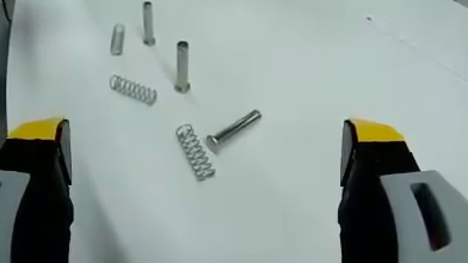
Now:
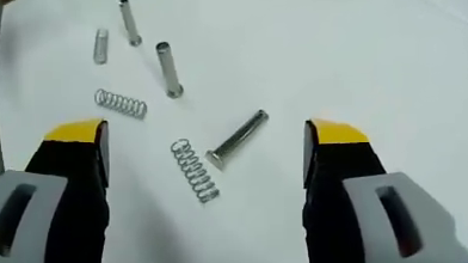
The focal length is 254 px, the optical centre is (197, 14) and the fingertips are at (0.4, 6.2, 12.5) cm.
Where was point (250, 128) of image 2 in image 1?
[245, 122]
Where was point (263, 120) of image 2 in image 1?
[257, 118]
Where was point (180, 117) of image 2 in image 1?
[185, 108]
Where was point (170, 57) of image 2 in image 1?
[186, 56]
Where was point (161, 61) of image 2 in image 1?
[178, 58]
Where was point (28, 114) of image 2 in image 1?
[40, 87]
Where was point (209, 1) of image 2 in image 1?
[219, 18]
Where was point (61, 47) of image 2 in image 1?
[78, 34]
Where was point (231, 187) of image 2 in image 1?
[224, 169]
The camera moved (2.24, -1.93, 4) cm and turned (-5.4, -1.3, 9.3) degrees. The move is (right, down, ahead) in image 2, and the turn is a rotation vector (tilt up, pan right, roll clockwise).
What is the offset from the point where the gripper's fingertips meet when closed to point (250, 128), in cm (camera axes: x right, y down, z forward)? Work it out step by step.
Same point in image 1: (245, 122)
Lens distortion: large, but it mostly cancels out here
Corrected for the turn = (245, 122) rotated by (5.4, 1.3, -9.3) degrees = (264, 86)
Disparity in y = 86 - 128 = -42 px
Pixels from centre = 86 - 14 = 72 px
Depth = (focal length * move down - pixels from centre * move ahead) / disparity = (254 * (-1.93) - 72 * 4) / (-42) = (-490.22 - 288) / (-42) = -778.22 / (-42) = 18.5 cm
Right of the camera: about 4.2 cm
Down from the camera: about 9.0 cm
Offset = (right, down, depth) - fingertips = (4.2, 9.0, 18.5) - (0.4, 6.2, 12.5) = (3.8, 2.8, 6.0) cm
Between the fingers? no
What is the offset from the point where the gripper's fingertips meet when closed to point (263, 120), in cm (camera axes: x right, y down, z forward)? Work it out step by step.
Same point in image 1: (257, 118)
Lens distortion: large, but it mostly cancels out here
Corrected for the turn = (257, 118) rotated by (5.4, 1.3, -9.3) degrees = (275, 81)
Disparity in y = 81 - 120 = -39 px
Pixels from centre = 81 - 14 = 67 px
Depth = (focal length * move down - pixels from centre * move ahead) / disparity = (254 * (-1.93) - 67 * 4) / (-39) = (-490.22 - 268) / (-39) = -758.22 / (-39) = 19.4 cm
Right of the camera: about 5.5 cm
Down from the camera: about 8.8 cm
Offset = (right, down, depth) - fingertips = (5.5, 8.8, 19.4) - (0.4, 6.2, 12.5) = (5.1, 2.6, 6.9) cm
Between the fingers? no
